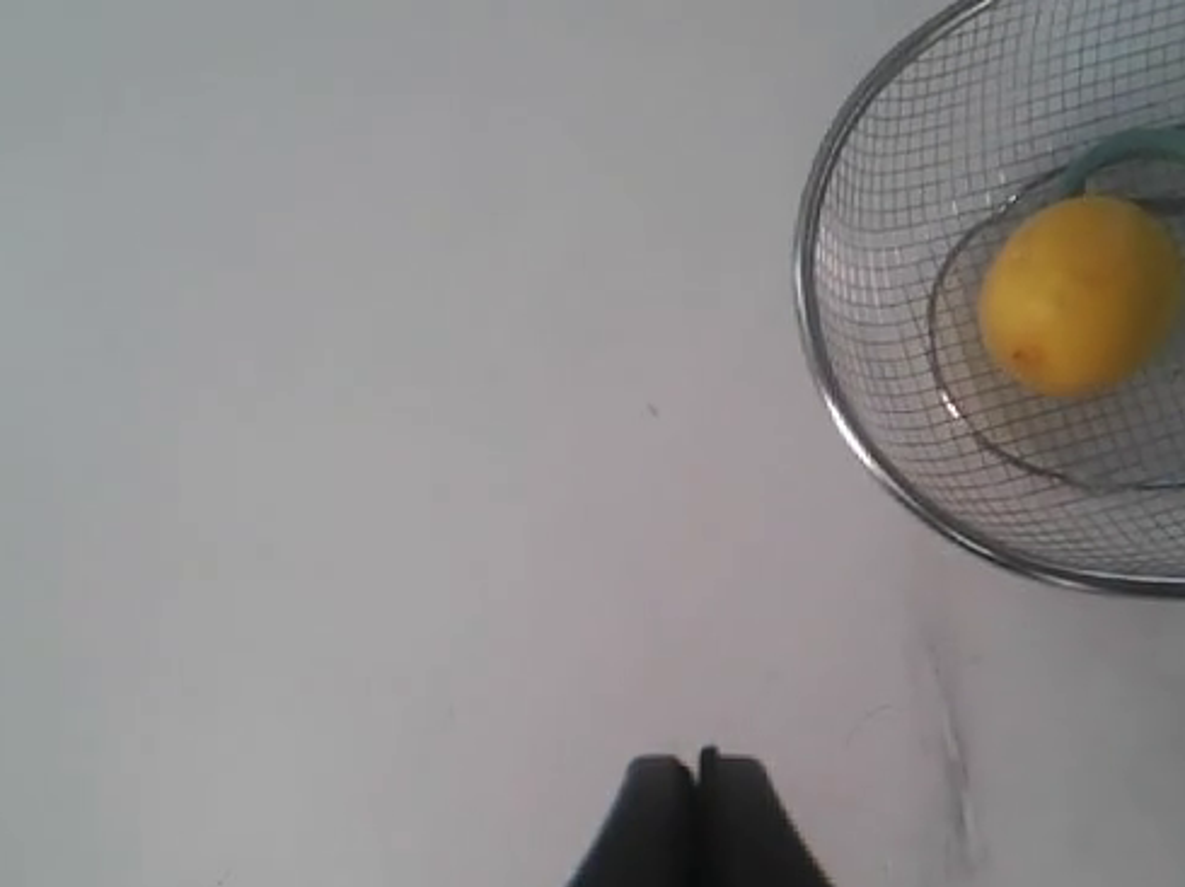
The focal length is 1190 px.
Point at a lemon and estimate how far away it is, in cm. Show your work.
Position in the image: (1082, 300)
Endpoints: (1007, 370), (1157, 220)
Span in the image = sqrt((1157 - 1007)**2 + (370 - 220)**2) = 212 px
Actual span ~ 6.4 cm
Distance from the camera = focal length * actual span / span in the image = 1190 * 6.4 / 212 = 35.9 cm
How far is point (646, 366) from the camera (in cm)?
42.7
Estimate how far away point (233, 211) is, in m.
0.44
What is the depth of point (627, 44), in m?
0.46
